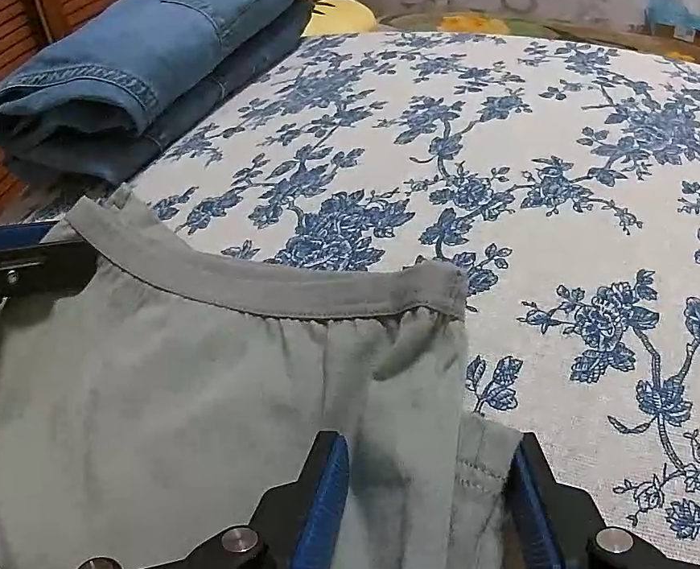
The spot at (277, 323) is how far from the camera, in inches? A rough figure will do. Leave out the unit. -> 7
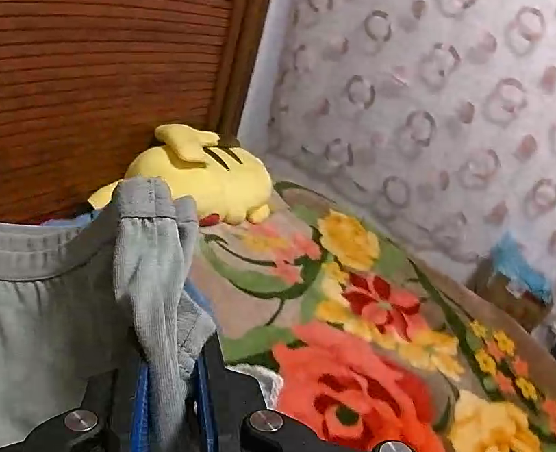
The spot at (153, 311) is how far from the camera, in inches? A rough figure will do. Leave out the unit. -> 4
